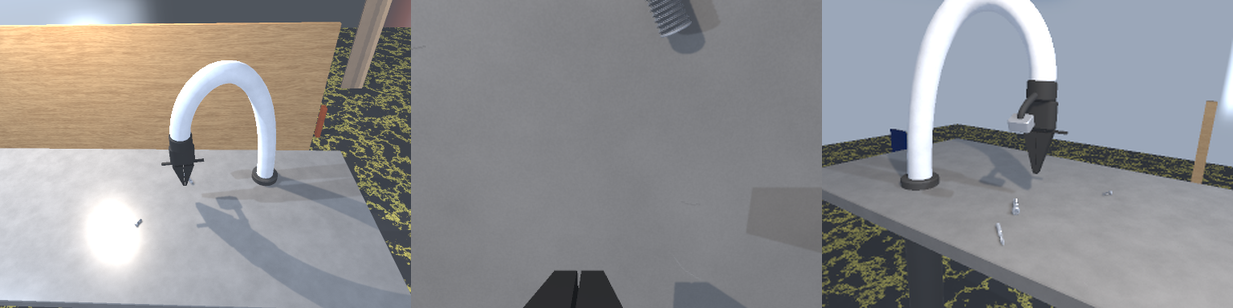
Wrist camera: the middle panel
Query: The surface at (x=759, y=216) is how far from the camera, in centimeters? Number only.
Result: 18.2
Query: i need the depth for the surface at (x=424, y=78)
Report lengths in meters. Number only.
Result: 0.168
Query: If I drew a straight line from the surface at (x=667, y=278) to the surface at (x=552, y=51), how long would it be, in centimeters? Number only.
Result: 8.8
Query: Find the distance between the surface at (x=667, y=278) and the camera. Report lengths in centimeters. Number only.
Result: 18.9
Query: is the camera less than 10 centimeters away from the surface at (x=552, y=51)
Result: no
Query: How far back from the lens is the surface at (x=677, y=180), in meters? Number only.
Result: 0.178
